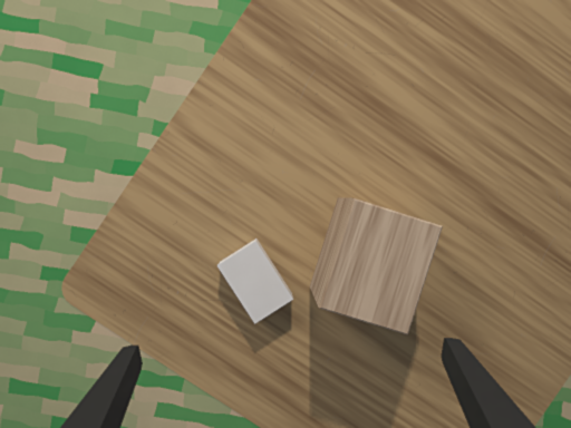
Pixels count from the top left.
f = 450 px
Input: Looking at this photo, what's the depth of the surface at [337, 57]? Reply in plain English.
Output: 339 millimeters from the camera.
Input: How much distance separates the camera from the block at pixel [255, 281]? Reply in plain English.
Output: The camera is 323 millimeters from the block at pixel [255, 281].
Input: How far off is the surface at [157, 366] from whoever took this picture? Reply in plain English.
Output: I'd estimate 344 millimeters.
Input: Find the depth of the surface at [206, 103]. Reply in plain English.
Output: The camera is 337 millimeters from the surface at [206, 103].
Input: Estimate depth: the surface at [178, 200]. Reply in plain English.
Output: Approximately 339 millimeters.
